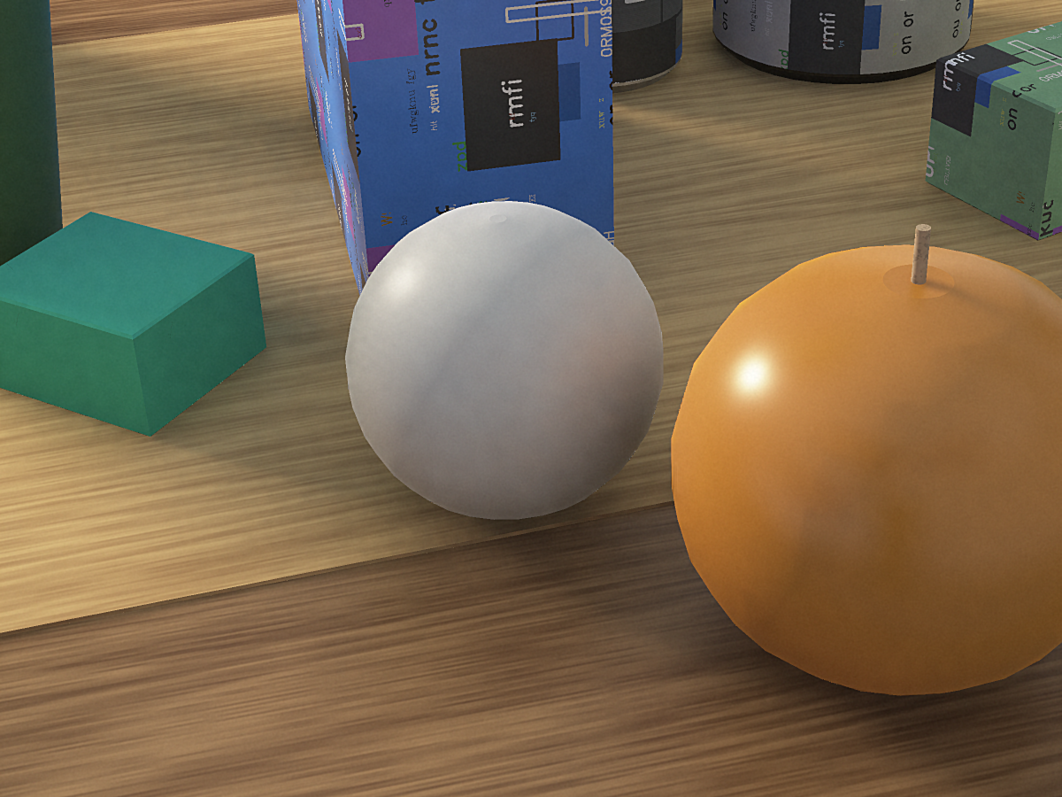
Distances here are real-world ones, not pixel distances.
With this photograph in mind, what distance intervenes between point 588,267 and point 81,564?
122mm

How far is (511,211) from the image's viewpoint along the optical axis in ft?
1.163

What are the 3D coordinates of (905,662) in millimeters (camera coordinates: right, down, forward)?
(63, 44, 298)

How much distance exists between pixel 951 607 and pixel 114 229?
239 mm

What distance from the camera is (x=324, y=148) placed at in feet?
1.693

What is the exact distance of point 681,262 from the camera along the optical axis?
471 millimetres

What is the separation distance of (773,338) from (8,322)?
0.647 feet

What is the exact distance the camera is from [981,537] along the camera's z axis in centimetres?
28.4

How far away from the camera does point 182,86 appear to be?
1.915 ft

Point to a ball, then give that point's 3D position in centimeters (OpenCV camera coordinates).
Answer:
(504, 360), at (-0.5, -0.7, 33.6)

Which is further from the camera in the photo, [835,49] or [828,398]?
[835,49]

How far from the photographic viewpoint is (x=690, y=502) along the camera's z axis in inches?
12.30

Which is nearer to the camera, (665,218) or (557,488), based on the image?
(557,488)

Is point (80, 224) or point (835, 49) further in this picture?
point (835, 49)

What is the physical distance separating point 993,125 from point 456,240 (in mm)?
191

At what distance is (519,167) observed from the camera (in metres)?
0.415

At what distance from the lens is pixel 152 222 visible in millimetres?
501

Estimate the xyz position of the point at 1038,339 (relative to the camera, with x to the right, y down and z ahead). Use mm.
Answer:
(84, -10, 295)
